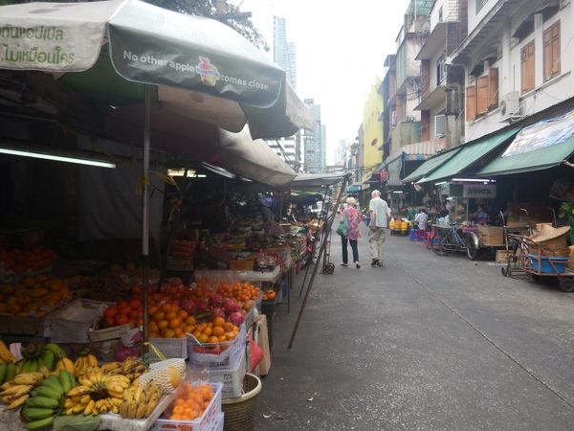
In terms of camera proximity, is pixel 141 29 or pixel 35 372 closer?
pixel 141 29

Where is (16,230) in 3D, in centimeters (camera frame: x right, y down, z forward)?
(-375, 21, 612)

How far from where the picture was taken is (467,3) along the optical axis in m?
19.4

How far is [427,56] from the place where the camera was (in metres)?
27.1

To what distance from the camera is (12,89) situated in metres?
3.78

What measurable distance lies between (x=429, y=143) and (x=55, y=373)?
25.4 metres

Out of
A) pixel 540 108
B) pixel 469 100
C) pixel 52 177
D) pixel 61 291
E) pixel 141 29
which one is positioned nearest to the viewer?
pixel 141 29

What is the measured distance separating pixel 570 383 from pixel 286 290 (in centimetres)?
474

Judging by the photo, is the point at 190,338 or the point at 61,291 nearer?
the point at 190,338

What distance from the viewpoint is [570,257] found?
8.59 metres

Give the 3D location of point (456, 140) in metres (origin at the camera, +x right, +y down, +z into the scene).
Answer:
(8.14, -3.60, 20.73)

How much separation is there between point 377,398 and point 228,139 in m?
3.96

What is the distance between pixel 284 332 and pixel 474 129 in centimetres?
1501

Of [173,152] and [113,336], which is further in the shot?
[173,152]

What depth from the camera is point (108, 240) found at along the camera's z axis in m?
7.56

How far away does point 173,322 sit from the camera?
3.72 metres

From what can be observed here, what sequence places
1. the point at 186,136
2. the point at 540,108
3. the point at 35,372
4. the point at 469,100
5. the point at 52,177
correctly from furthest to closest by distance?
1. the point at 469,100
2. the point at 540,108
3. the point at 52,177
4. the point at 186,136
5. the point at 35,372

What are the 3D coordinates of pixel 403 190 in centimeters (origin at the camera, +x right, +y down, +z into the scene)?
(821, -179, 3061)

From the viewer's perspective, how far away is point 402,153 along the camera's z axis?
25.7 meters

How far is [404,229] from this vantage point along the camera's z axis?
79.9 ft

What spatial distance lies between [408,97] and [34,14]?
34.9 metres

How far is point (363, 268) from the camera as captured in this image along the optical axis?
1196 centimetres

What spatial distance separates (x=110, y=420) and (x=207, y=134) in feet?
13.1
